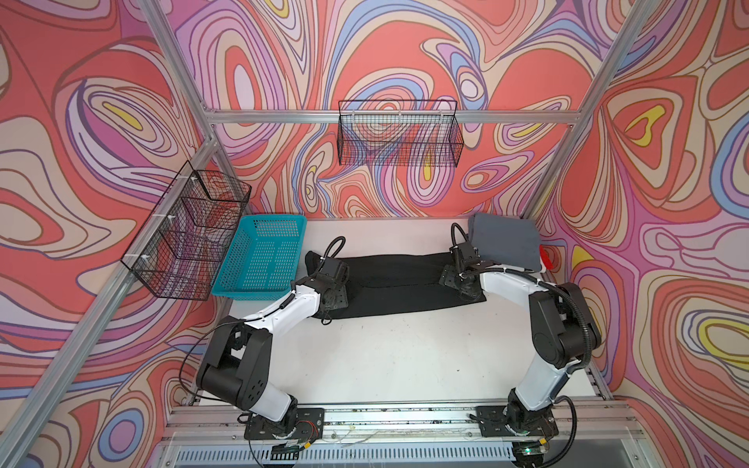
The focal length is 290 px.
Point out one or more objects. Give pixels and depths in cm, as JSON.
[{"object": "teal plastic basket", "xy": [259, 257], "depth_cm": 111.2}, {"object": "red folded t shirt", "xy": [548, 262], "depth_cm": 106.8}, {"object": "aluminium base rail", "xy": [183, 424], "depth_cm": 75.8}, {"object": "aluminium frame crossbar", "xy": [211, 116], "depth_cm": 91.1}]
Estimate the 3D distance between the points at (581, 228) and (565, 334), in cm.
60.0
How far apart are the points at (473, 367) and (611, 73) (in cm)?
94.1
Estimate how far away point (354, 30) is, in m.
0.79
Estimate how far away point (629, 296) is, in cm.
75.6
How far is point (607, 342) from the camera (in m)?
0.84
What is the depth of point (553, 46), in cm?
81.2
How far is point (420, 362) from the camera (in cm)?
86.5
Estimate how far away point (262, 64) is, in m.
0.84
